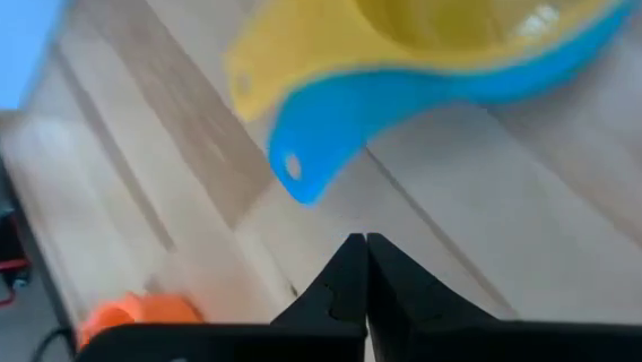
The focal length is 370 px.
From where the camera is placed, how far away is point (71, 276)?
0.978ft

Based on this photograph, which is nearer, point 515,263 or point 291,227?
point 515,263

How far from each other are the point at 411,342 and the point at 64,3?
377 millimetres

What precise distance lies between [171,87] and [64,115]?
0.136m

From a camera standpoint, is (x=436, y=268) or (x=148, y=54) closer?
(x=436, y=268)

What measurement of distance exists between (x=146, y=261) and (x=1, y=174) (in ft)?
0.802

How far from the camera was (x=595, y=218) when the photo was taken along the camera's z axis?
0.396 ft

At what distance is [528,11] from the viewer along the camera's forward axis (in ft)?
0.432

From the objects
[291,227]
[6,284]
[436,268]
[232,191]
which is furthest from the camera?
[6,284]

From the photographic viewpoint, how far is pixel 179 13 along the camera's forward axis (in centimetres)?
23.4

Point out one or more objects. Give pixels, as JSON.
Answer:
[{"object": "teal cup", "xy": [437, 89]}]

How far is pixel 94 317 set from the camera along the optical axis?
0.202 metres

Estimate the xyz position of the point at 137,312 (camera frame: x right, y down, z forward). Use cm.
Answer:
(-9.4, 6.7, 18.6)

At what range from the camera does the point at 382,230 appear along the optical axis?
16.1 cm

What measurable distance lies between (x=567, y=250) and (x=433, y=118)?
0.069 m

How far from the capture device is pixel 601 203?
12.0 cm

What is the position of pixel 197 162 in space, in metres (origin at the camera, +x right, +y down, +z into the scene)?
(-0.075, -0.011, 0.223)

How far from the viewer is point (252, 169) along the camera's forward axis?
0.656 feet
